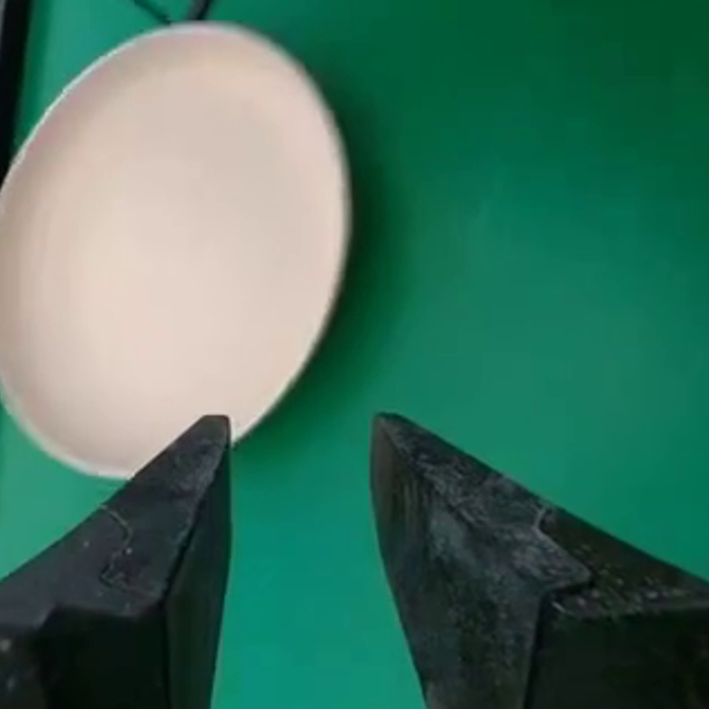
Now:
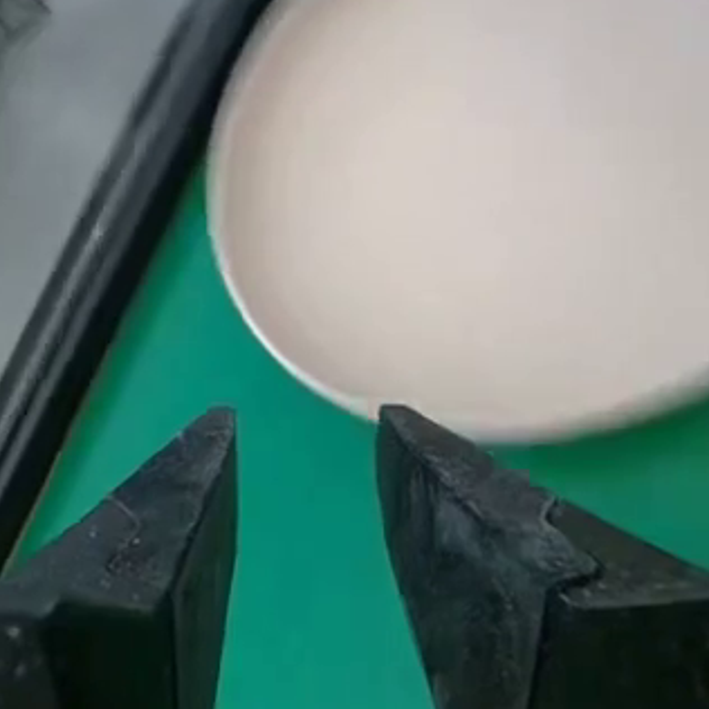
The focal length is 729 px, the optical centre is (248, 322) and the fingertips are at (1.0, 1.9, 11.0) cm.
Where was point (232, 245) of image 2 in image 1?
[17, 381]
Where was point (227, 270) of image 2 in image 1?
[22, 414]
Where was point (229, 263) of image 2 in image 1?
[22, 409]
